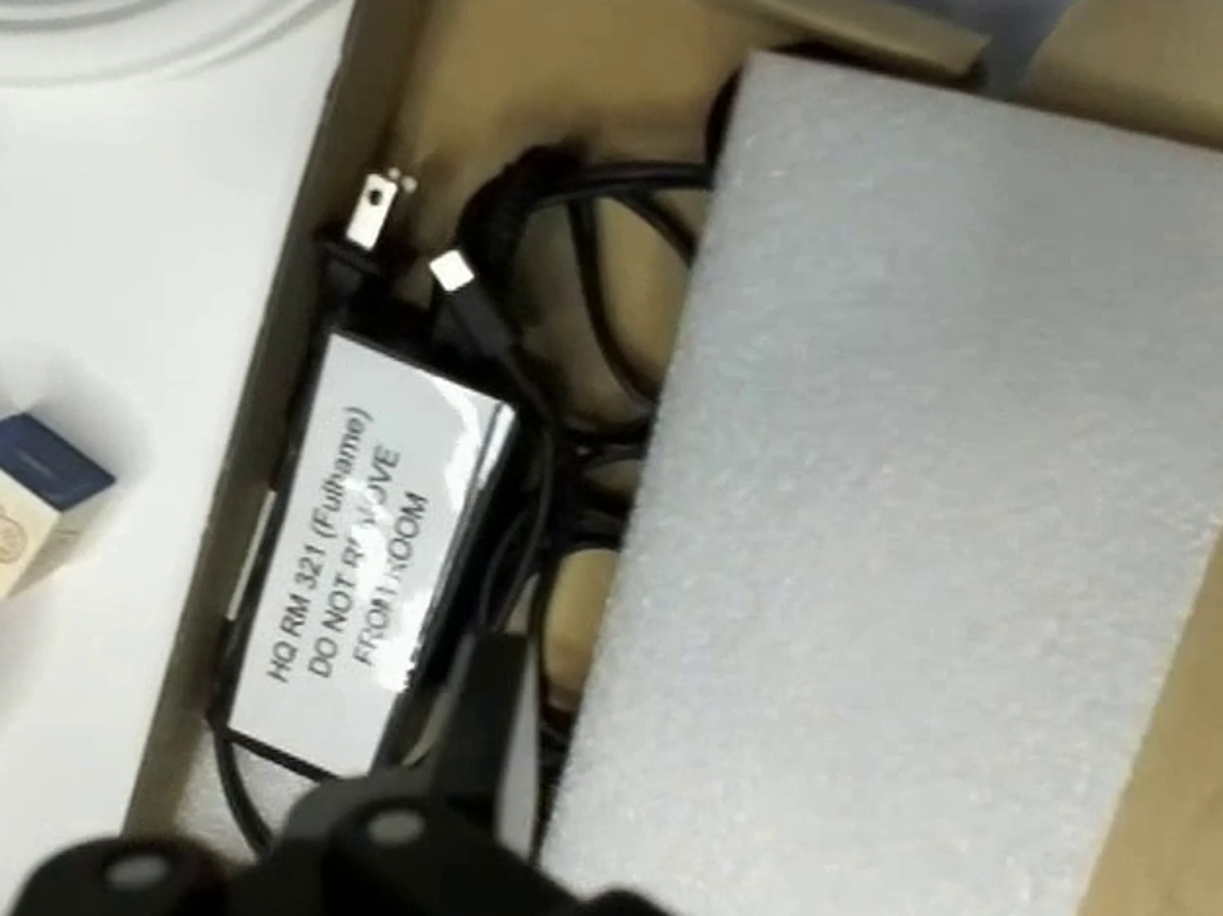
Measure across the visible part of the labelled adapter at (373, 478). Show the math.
Physical size: about 4.6 cm
Edges: (289, 459), (487, 505)
Size in pixels = sqrt((487 - 289)^2 + (505 - 459)^2) = 203 px
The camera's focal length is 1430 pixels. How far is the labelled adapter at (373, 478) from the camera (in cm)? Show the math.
Distance = focal length * physical size / size in pixels = 1430 * 4.6 / 203 = 32.4 cm
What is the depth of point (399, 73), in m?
0.321
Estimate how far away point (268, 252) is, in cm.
34.5
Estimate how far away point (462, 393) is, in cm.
30.5
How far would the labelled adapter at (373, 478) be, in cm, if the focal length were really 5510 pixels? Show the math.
Distance = focal length * physical size / size in pixels = 5510 * 4.6 / 203 = 124.9 cm
